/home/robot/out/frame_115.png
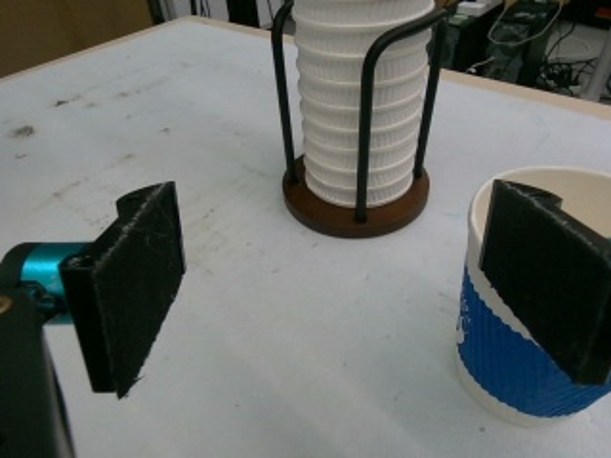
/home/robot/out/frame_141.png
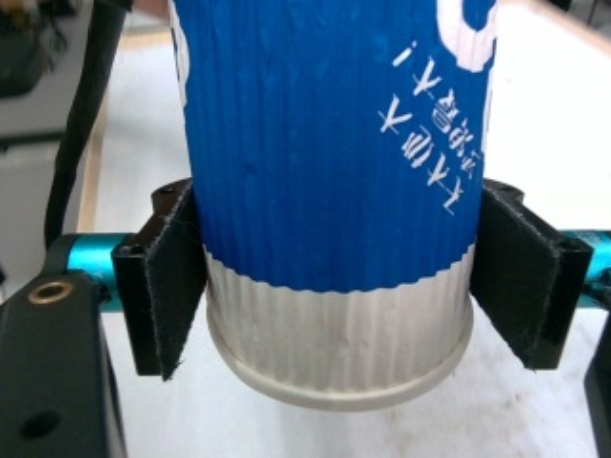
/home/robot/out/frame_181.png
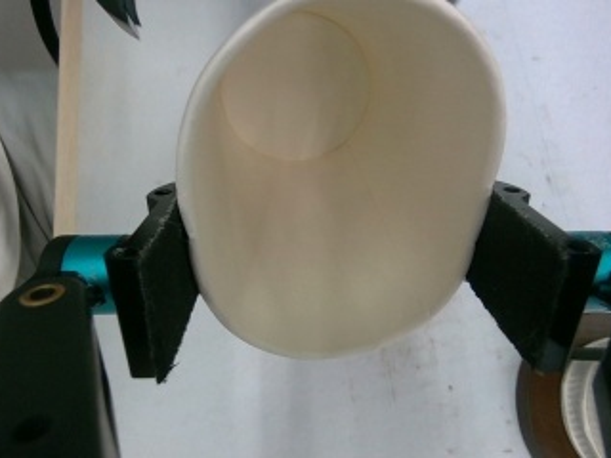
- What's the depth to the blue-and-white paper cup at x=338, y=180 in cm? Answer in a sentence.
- It's roughly 16 cm from the lens.
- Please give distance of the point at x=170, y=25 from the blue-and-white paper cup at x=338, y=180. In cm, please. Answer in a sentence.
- The distance is about 18 cm.
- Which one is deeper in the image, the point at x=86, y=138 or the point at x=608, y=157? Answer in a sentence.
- My answer is the point at x=608, y=157.
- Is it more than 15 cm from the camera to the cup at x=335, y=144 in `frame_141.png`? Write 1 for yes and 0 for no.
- 0
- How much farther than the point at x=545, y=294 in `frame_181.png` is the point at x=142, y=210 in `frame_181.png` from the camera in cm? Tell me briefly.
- Roughly 15 cm farther from the camera.
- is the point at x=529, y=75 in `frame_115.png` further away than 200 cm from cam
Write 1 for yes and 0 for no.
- 0
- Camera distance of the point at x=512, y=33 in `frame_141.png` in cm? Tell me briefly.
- Maybe 48 cm.
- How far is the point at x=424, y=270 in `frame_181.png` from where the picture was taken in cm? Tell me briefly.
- Roughly 12 cm from the viewpoint.
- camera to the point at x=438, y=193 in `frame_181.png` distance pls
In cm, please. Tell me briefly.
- Estimated at 12 cm.
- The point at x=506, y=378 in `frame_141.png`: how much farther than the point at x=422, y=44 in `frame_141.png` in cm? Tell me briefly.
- Something like 14 cm.
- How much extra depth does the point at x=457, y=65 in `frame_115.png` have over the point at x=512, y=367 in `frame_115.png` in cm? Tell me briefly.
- 139 cm more distance.
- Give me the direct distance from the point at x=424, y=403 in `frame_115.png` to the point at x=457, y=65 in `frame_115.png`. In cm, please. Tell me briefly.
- Straight line: 160 cm.
